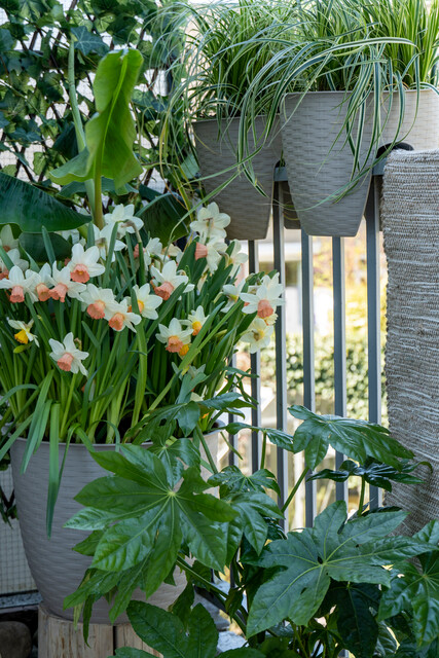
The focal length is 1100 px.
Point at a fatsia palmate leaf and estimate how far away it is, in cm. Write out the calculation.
Location: (325, 563)
Opposite edges: (251, 607), (403, 518)
Size in pixels = √((403 - 251)² + (607 - 518)²) = 176 px
Physical size ≈ 27.6 cm
Depth = focal length · physical size / size in pixels = 1100 · 27.6 / 176 = 172.5 cm
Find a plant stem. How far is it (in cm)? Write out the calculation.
Location: (77, 119)
Opposite edges: (71, 41), (92, 210)
Size in pixels = √((92 - 71)² + (210 - 41)²) = 170 px
Physical size ≈ 34.2 cm
Depth = focal length · physical size / size in pixels = 1100 · 34.2 / 170 = 221.3 cm
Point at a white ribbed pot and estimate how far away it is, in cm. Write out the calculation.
Location: (62, 541)
Opposite edges: (25, 440), (107, 623)
Size in pixels = √((107 - 25)² + (623 - 440)²) = 201 px
Physical size ≈ 40.0 cm
Depth = focal length · physical size / size in pixels = 1100 · 40.0 / 201 = 218.9 cm
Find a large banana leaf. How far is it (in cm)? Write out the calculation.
Location: (108, 125)
Opposite edges: (94, 177), (129, 50)
Size in pixels = √((129 - 94)² + (177 - 50)²) = 132 px
Physical size ≈ 24.0 cm
Depth = focal length · physical size / size in pixels = 1100 · 24.0 / 132 = 200.0 cm
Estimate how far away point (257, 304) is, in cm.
214.8
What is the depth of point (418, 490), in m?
1.983
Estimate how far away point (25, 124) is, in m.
2.663
